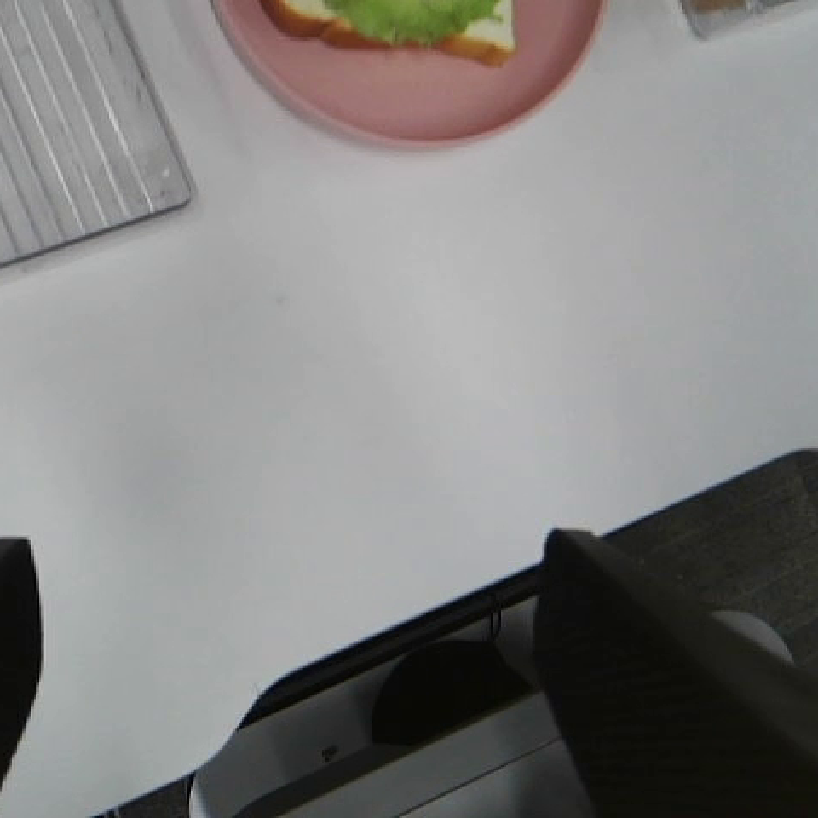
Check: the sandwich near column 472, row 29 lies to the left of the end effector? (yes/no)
No.
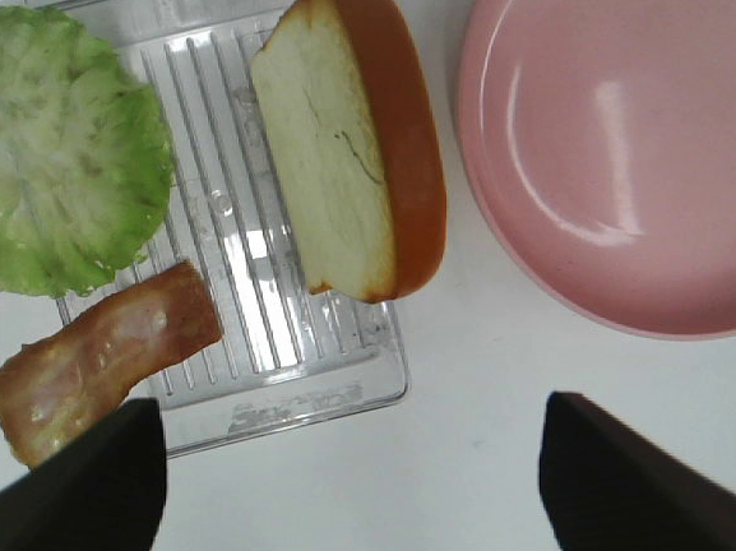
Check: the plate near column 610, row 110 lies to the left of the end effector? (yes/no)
No.
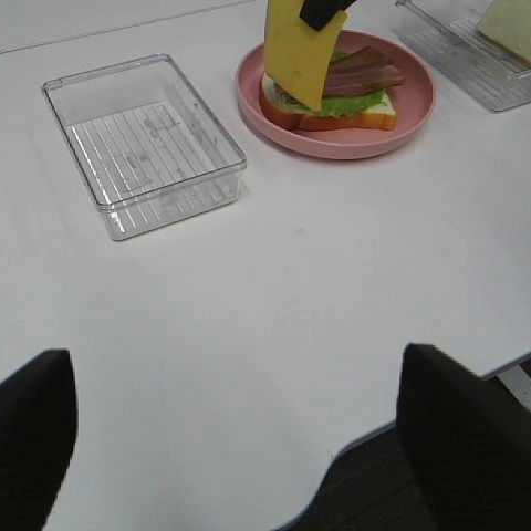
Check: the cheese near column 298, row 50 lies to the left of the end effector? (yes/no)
No.
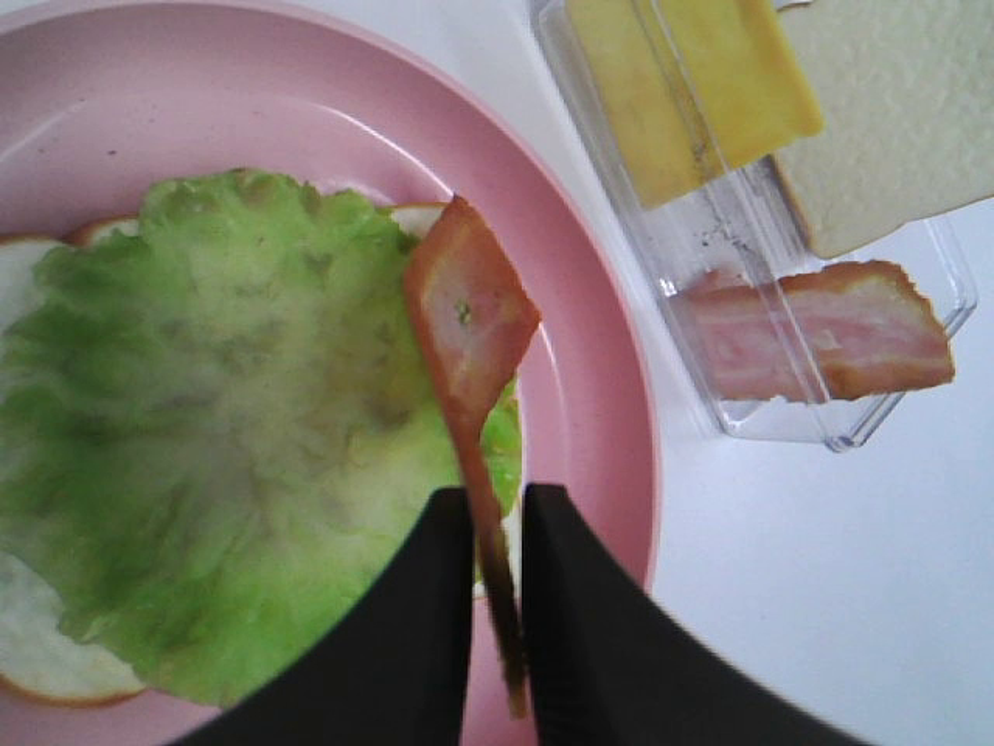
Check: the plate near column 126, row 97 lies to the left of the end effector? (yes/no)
Yes.
